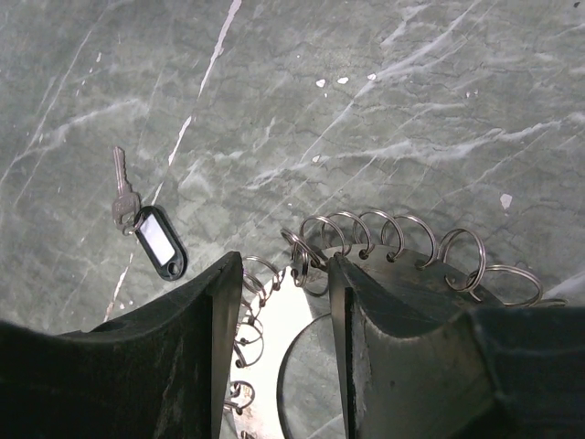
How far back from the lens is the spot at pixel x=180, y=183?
around 20.3 cm
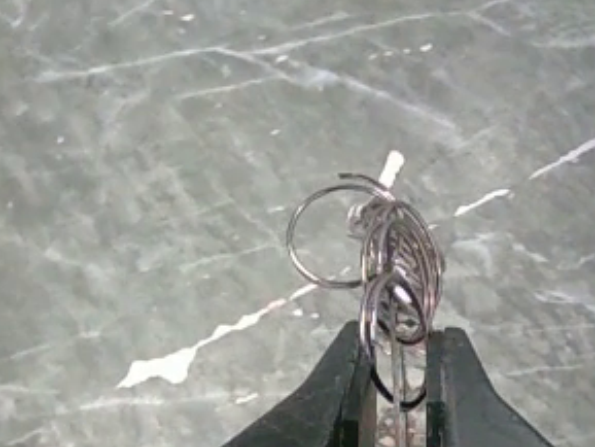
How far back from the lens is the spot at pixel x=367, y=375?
around 12.1 cm
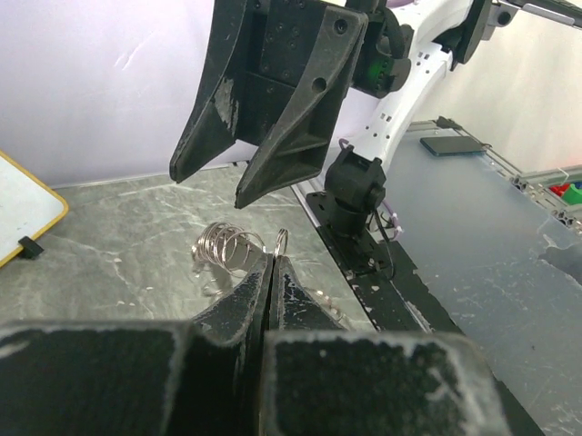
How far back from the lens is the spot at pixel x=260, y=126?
around 25.5 cm
